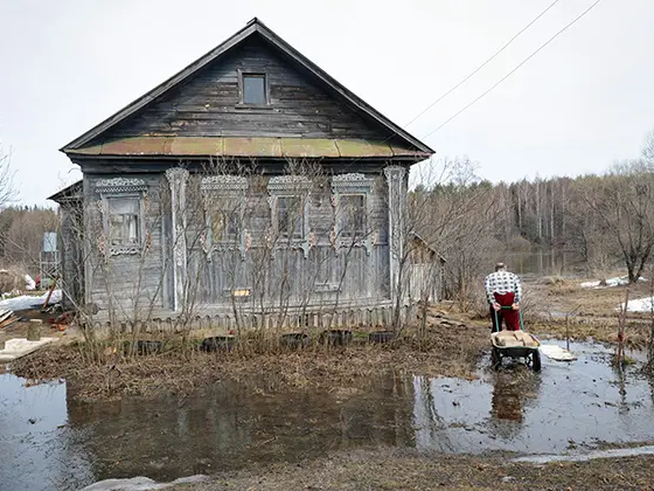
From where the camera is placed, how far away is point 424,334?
10466 mm

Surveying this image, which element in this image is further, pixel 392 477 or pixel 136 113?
pixel 136 113

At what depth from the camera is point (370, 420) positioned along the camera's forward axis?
6.56 metres

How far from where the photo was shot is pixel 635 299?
18.1m

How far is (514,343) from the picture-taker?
27.4 feet

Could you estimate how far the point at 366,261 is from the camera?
42.4 feet

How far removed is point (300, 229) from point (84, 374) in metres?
6.10

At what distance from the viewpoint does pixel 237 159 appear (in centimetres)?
1185

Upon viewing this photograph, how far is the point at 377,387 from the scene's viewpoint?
8049 millimetres

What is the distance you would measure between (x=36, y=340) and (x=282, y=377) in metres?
7.10

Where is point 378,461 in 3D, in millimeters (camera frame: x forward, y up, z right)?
(5193, -2312, 557)

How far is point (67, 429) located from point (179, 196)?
21.7ft

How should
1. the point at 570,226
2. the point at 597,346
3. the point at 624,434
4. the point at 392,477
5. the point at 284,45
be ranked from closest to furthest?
the point at 392,477, the point at 624,434, the point at 597,346, the point at 284,45, the point at 570,226

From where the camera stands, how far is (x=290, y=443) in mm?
5815

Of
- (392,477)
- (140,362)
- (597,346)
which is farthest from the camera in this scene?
(597,346)

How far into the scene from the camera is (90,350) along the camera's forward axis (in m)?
9.34

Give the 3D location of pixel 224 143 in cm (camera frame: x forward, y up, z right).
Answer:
(1242, 263, -263)

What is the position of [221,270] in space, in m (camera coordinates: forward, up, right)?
(12.27, -0.64, -2.68)

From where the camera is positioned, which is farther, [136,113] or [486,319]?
[486,319]

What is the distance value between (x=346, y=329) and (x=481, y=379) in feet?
13.2

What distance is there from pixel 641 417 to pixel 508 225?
2523 inches

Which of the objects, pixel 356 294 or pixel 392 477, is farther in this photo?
pixel 356 294

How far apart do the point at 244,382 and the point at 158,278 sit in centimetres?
507
